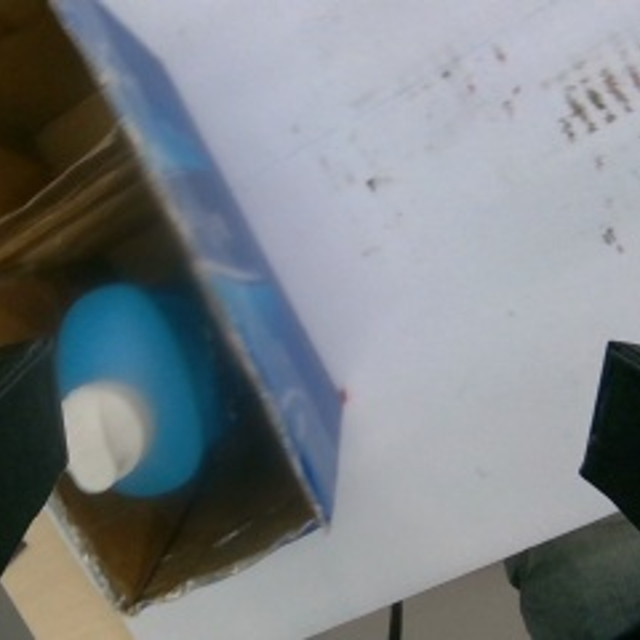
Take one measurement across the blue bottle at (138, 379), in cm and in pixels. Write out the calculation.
Actual size: about 8.0 cm
Edges: (131, 287), (147, 497)
Size in pixels = sqrt((147 - 131)^2 + (497 - 287)^2) = 211 px
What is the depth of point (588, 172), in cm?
34.0
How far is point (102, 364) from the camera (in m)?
0.208
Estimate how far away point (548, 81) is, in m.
0.336
